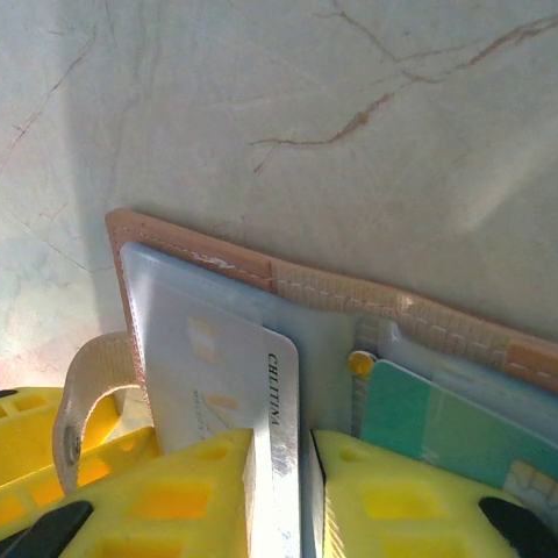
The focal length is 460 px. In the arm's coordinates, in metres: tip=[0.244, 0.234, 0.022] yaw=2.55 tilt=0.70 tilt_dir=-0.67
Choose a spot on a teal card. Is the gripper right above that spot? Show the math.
Teal card: pixel (456, 446)
Spot straight below the gripper: (294, 443)
Gap right in the picture ≈ 0.031 m
Gap up in the picture ≈ 0.017 m
Picture right, in the arm's axes = (cos(yaw), sin(yaw)) = (cos(2.55), sin(2.55)) = (-0.830, 0.558)
Picture up, in the arm's axes = (-sin(yaw), cos(yaw)) = (-0.558, -0.830)
Move = gap right · picture right + gap up · picture up = 0.031 · (-0.830, 0.558) + 0.017 · (-0.558, -0.830) = (-0.035, 0.003) m
New position = tip + move = (0.244, 0.234) + (-0.035, 0.003) = (0.209, 0.237) m
Length of the move = √((-0.035)² + 0.003²) = 0.035 m
Lined up (within 0.02 m)? 0.035 ≥ 0.02, so no
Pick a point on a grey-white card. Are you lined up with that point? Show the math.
Grey-white card: pixel (217, 372)
Spot straight below the gripper: (294, 443)
Gap right in the picture ≈ -0.023 m
Gap up in the picture ≈ 0.007 m
Picture right, in the arm's axes = (cos(yaw), sin(yaw)) = (cos(2.55), sin(2.55)) = (-0.830, 0.558)
Picture up, in the arm's axes = (-sin(yaw), cos(yaw)) = (-0.558, -0.830)
Move = gap right · picture right + gap up · picture up = -0.023 · (-0.830, 0.558) + 0.007 · (-0.558, -0.830) = (0.015, -0.019) m
New position = tip + move = (0.244, 0.234) + (0.015, -0.019) = (0.259, 0.215) m
Length of the move = √(0.015² + (-0.019)²) = 0.024 m
Lined up (within 0.02 m)? 0.024 ≥ 0.02, so no
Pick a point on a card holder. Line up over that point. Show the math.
Card holder: pixel (190, 243)
Spot straight below the gripper: (294, 443)
Gap right in the picture ≈ -0.034 m
Gap up in the picture ≈ 0.036 m
Picture right, in the arm's axes = (cos(yaw), sin(yaw)) = (cos(2.55), sin(2.55)) = (-0.830, 0.558)
Picture up, in the arm's axes = (-sin(yaw), cos(yaw)) = (-0.558, -0.830)
Move = gap right · picture right + gap up · picture up = -0.034 · (-0.830, 0.558) + 0.036 · (-0.558, -0.830) = (0.008, -0.049) m
New position = tip + move = (0.244, 0.234) + (0.008, -0.049) = (0.252, 0.185) m
Length of the move = √(0.008² + (-0.049)²) = 0.050 m
Lined up to begin with (within 0.02 m)? 0.050 ≥ 0.02, so no
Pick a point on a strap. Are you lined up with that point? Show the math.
Strap: pixel (85, 396)
Spot straight below the gripper: (294, 443)
Gap right in the picture ≈ -0.073 m
Gap up in the picture ≈ -0.018 m (as if seen from straight overhead; perspective puts the point's pixel above the landing spot)
Picture right, in the arm's axes = (cos(yaw), sin(yaw)) = (cos(2.55), sin(2.55)) = (-0.830, 0.558)
Picture up, in the arm's axes = (-sin(yaw), cos(yaw)) = (-0.558, -0.830)
Move = gap right · picture right + gap up · picture up = -0.073 · (-0.830, 0.558) + (-0.018) · (-0.558, -0.830) = (0.071, -0.026) m
New position = tip + move = (0.244, 0.234) + (0.071, -0.026) = (0.315, 0.208) m
Length of the move = √(0.071² + (-0.026)²) = 0.076 m
Lined up (within 0.02 m)? 0.076 ≥ 0.02, so no
